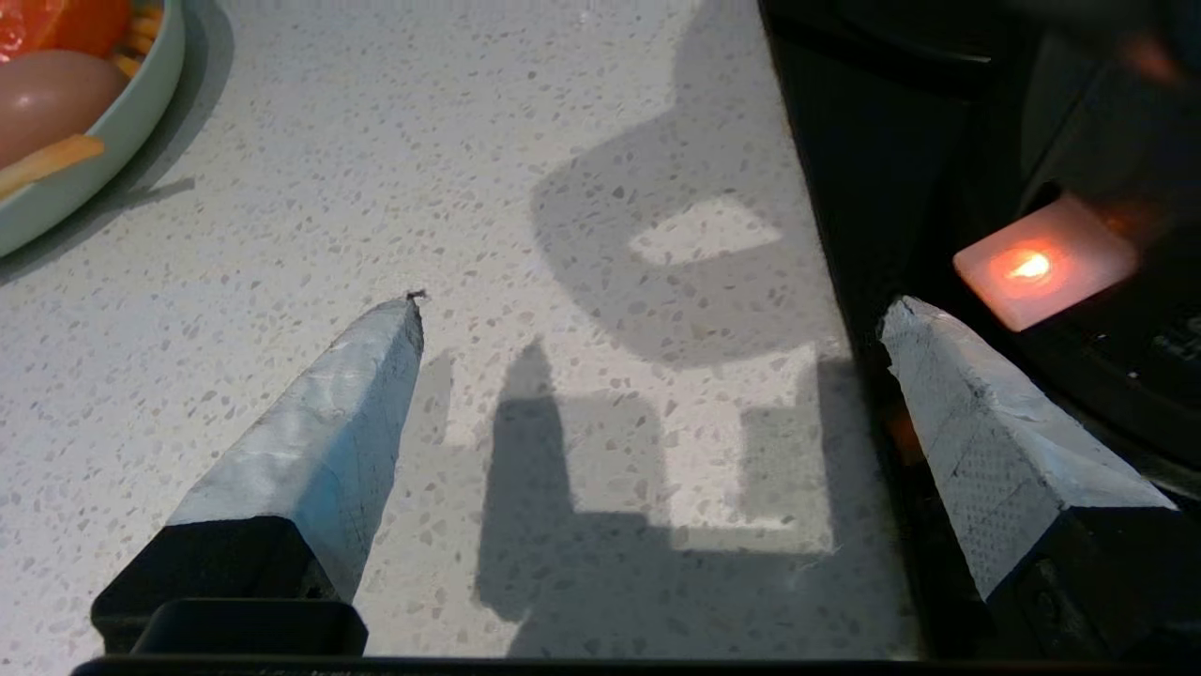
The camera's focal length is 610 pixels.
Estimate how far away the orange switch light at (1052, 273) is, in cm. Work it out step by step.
Actual size ≈ 1.7 cm
Opposite edges: (1022, 219), (1070, 305)
Size in the image = √((1070 - 1022)² + (305 - 219)²) = 98 px
Depth = focal length · actual size / size in the image = 610 · 1.7 / 98 = 10.6 cm
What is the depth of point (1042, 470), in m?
0.076
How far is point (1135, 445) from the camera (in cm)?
12.5
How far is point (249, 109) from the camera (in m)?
0.262
